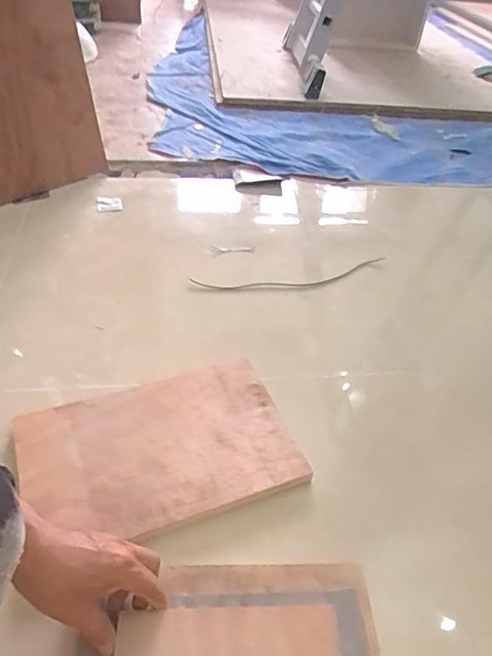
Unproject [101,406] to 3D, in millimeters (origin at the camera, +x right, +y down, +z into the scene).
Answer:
(-191, 104, 649)

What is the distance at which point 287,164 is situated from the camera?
124.9 cm

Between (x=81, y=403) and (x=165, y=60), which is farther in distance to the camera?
(x=165, y=60)

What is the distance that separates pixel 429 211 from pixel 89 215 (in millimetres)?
753

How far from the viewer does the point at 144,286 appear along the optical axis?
2.871 ft

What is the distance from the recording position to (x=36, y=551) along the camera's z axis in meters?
0.403

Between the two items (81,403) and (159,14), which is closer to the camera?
(81,403)

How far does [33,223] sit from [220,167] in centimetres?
46.2

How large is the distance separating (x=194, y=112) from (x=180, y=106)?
66mm

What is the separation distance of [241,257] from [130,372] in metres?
0.337

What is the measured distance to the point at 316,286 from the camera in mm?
910

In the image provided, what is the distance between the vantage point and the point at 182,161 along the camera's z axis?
1214 millimetres

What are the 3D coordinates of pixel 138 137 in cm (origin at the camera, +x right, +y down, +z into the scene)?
(-27.7, -49.4, 127.1)

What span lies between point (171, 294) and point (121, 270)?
11.1 cm

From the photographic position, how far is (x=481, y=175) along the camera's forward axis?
128.8cm

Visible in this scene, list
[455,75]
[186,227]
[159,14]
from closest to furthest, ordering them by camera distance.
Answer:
[186,227], [455,75], [159,14]

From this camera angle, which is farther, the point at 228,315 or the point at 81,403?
the point at 228,315

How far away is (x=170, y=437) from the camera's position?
624 mm

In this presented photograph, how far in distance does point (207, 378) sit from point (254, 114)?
3.216 ft

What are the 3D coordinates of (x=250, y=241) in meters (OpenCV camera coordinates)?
(0.009, -0.173, 0.984)

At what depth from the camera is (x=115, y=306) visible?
824 mm

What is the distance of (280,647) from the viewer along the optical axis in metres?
0.449

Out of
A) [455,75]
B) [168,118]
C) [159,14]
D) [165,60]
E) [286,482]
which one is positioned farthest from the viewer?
[159,14]
